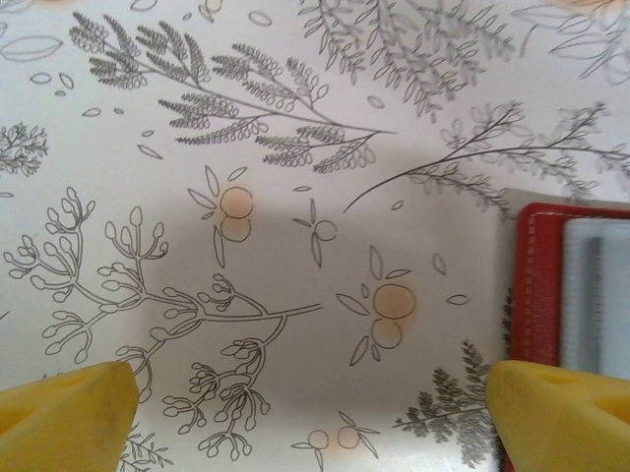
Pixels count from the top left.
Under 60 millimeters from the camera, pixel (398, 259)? Nope
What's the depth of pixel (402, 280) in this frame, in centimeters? Around 11.8 centimeters
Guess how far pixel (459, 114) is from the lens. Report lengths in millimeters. Around 121 millimeters
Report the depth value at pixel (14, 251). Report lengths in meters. Around 0.123 meters
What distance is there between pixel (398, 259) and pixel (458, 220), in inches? Around 0.9 inches
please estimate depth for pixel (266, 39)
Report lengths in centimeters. Around 12.5 centimeters
